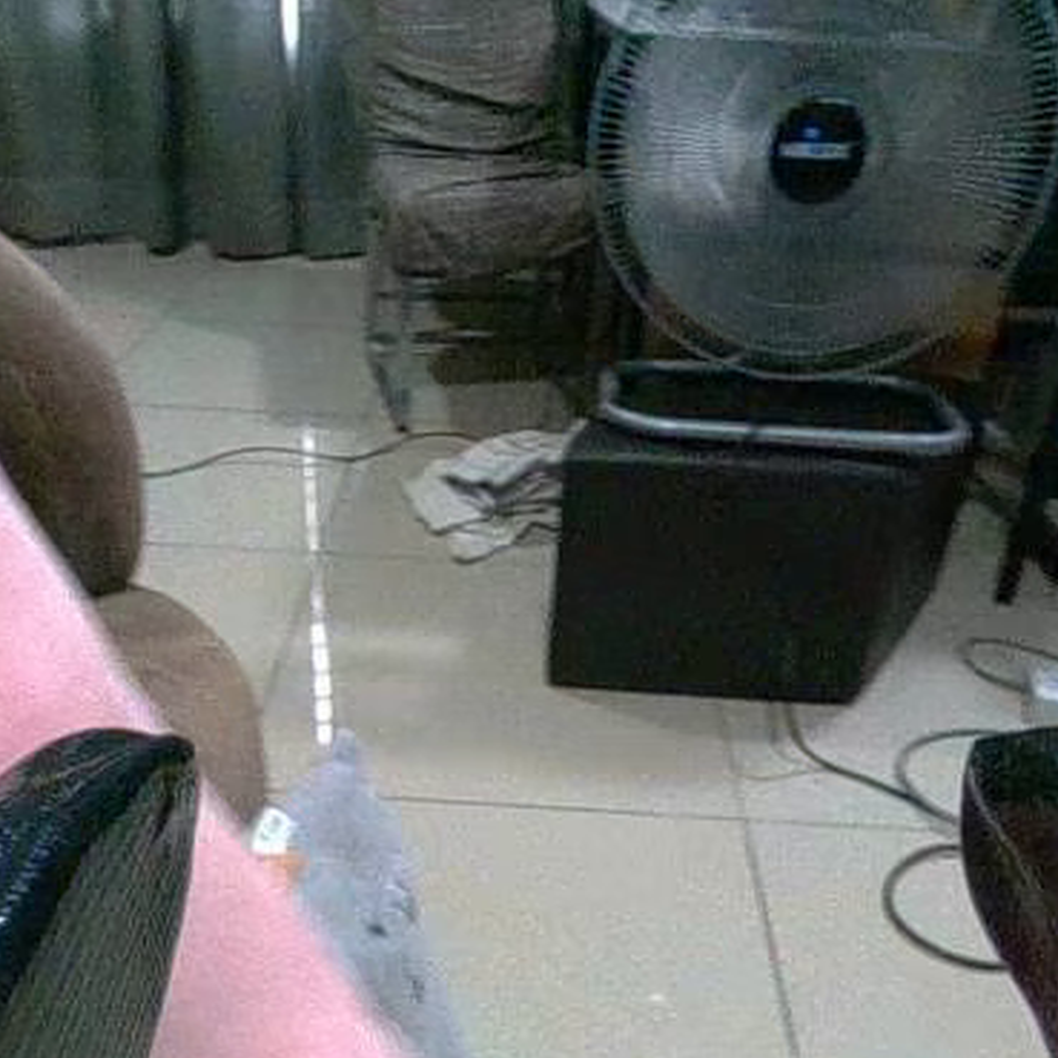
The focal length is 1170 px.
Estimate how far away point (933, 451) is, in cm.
121.2
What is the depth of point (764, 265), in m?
1.182
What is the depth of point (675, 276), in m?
1.212
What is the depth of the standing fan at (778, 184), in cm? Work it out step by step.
True size ≈ 43.2 cm
Edges: (597, 184), (1050, 184)
Apparent size = 1050 - 597 = 453 px
Distance from the camera = focal length * true size / apparent size = 1170 * 43.2 / 453 = 111.6 cm
